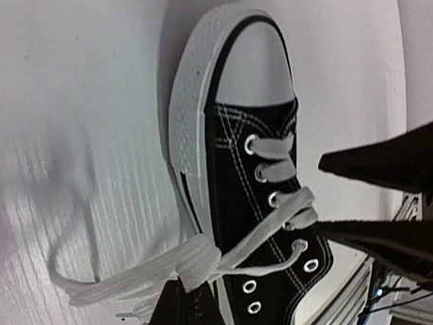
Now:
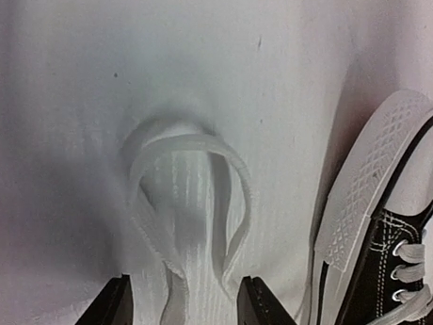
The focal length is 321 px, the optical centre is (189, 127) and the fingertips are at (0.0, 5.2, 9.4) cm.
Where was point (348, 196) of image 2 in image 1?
[181, 99]
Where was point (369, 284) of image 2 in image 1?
[233, 189]
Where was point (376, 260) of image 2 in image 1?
[228, 159]
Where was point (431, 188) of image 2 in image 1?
[279, 82]
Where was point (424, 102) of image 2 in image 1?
[243, 7]
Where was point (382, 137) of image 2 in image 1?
[201, 40]
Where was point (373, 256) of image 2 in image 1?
[223, 155]
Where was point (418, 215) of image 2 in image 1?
[263, 108]
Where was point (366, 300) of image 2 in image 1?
[239, 207]
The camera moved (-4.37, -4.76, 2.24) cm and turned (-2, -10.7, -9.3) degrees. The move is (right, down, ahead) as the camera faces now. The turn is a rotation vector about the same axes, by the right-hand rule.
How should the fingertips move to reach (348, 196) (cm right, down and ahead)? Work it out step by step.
Match in image 1: (181, 99)
Lens distortion: noticeable, but triangulation still works here
Without the rotation = (181, 99) rotated by (2, 10.7, 9.3) degrees = (247, 91)
Disparity in y = 91 - 196 = -105 px
Pixels from centre = 91 - 127 = -36 px
Depth = (focal length · move down - pixels from centre · move ahead) / disparity = (321 · (-4.76) - (-36) · 2.24) / (-105) = (-1527.96 - (-80.64)) / (-105) = -1447.32 / (-105) = 13.8 cm
Right of the camera ≈ 7.6 cm
Down from the camera ≈ 3.3 cm
From the fingertips = (right, down, depth) - fingertips = (7.6, 3.3, 13.8) - (0.0, 5.2, 9.4) = (7.6, -1.9, 4.4) cm
Would closing now pinch that exact spot? no
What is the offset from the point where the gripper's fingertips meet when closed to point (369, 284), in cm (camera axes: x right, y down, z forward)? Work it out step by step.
Match in image 1: (233, 189)
Lens distortion: too large to triangulate
Depth ≈ 12.8 cm
Right of the camera ≈ 8.9 cm
Down from the camera ≈ 7.8 cm
From the fingertips = (right, down, depth) - fingertips = (8.9, 7.8, 12.8) - (0.0, 5.2, 9.4) = (8.9, 2.6, 3.4) cm
Would closing now pinch that exact spot? no
